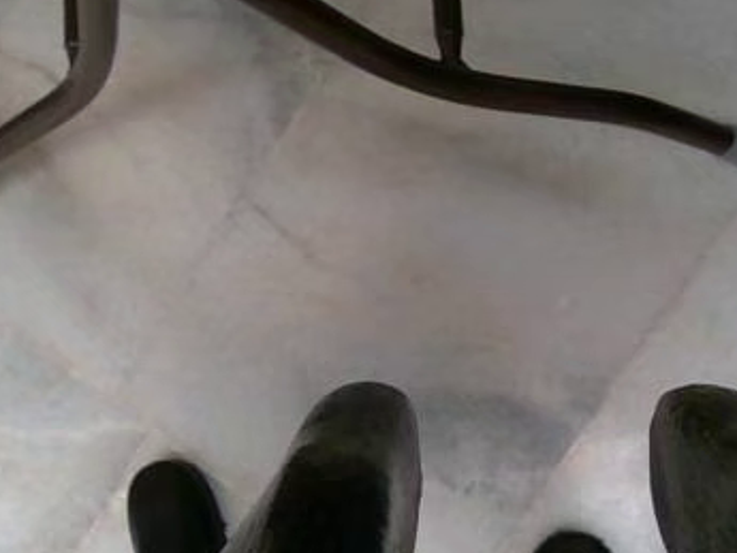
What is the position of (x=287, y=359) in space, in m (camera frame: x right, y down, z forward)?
(-0.063, 0.066, 0.677)

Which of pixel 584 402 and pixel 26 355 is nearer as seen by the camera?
pixel 584 402

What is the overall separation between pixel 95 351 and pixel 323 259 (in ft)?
0.67

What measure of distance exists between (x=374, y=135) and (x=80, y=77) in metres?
0.23

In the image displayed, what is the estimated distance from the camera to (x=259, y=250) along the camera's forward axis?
0.70 m

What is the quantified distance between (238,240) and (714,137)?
370 millimetres

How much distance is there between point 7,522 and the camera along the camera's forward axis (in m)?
0.70

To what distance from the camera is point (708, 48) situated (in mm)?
662

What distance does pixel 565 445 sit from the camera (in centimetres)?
62.5

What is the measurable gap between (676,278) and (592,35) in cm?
20.2

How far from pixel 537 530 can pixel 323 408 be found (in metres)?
0.57

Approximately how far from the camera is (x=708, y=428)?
85mm

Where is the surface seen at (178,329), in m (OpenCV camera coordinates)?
(-0.152, 0.044, 0.699)

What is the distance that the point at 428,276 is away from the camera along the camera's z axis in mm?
668

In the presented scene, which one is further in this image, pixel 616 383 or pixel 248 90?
pixel 248 90

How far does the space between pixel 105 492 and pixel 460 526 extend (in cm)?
28.5

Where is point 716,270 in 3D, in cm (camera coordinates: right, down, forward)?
(25.8, -0.5, 62.8)

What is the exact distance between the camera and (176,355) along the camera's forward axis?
2.281ft

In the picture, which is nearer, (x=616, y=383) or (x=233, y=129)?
(x=616, y=383)

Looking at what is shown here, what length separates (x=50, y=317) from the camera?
72.3cm

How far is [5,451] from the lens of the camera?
71.0 cm
